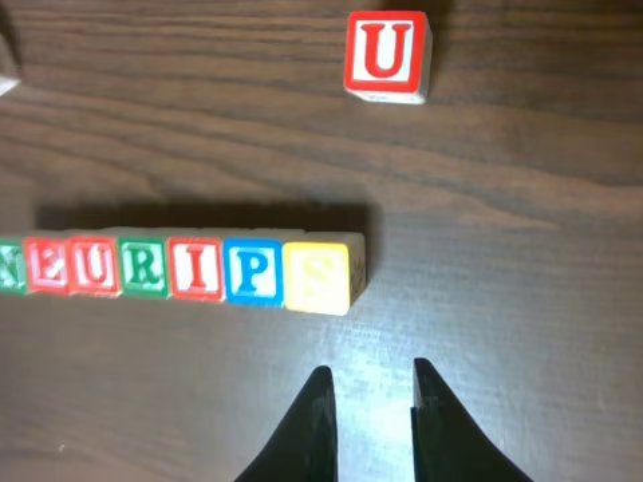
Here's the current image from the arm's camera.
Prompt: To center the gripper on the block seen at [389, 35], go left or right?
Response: right

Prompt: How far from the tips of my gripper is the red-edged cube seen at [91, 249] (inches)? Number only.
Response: 7.3

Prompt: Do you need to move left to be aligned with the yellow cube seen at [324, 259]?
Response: yes

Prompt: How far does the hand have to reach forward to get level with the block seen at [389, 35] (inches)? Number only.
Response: 4.4

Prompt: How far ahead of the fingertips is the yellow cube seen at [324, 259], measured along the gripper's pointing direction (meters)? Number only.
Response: 0.094

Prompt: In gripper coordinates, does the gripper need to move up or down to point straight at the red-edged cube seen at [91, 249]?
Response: down

